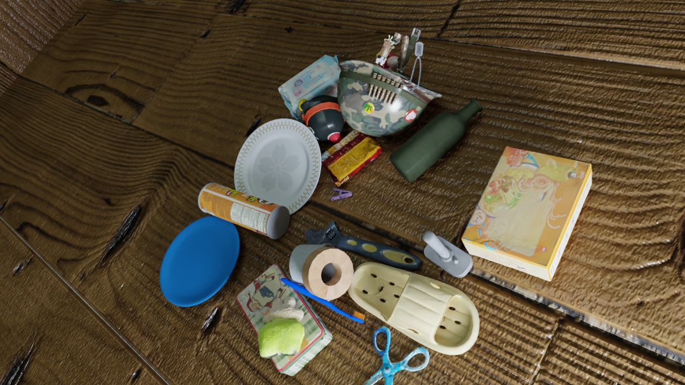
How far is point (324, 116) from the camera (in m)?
1.093
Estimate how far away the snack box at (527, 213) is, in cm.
82.8
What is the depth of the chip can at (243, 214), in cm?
111.4
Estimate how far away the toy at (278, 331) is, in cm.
89.0
